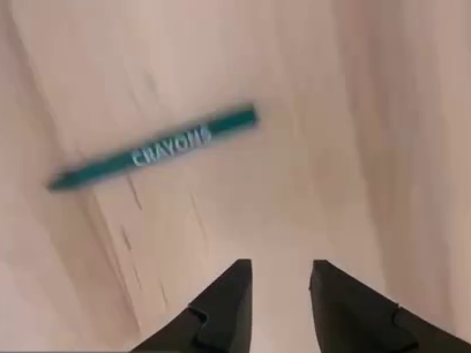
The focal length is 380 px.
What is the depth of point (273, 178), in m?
0.14
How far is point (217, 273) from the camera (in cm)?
15.4
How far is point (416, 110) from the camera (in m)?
0.14
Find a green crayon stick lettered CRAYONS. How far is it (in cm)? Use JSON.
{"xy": [210, 130], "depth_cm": 13.8}
